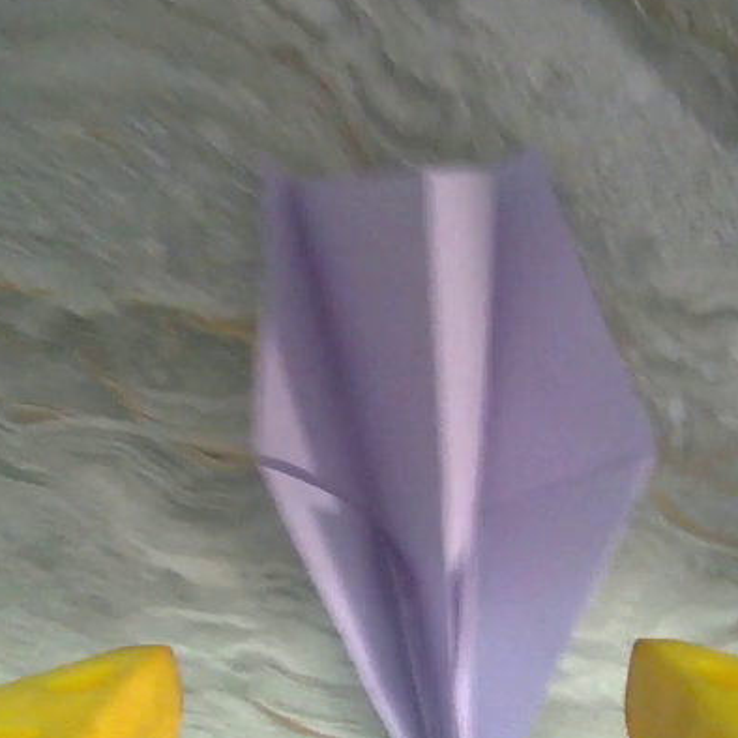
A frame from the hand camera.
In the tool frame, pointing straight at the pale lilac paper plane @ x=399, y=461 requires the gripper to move down.
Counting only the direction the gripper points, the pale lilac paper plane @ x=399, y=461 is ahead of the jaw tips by 0.11 m.
